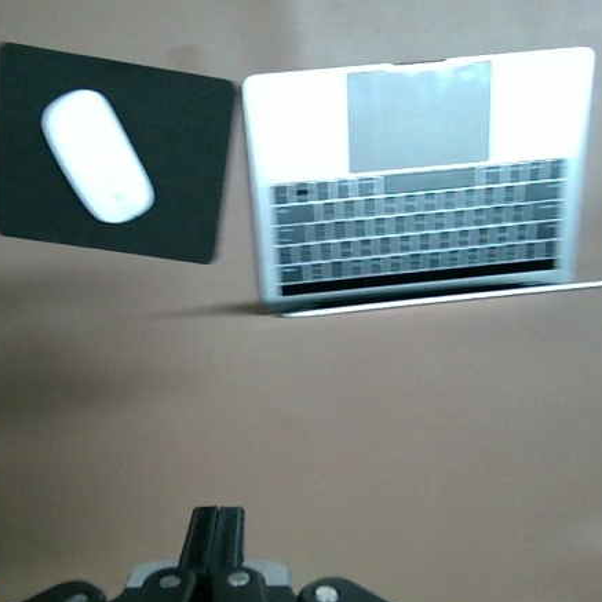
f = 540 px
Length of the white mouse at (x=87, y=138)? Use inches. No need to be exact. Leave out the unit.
4

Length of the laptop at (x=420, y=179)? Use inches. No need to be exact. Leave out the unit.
12

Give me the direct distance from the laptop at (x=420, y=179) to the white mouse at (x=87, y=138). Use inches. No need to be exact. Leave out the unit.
12

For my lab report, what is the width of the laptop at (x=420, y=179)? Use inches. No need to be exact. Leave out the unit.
8

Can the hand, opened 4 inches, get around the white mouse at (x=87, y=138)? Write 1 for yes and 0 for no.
1

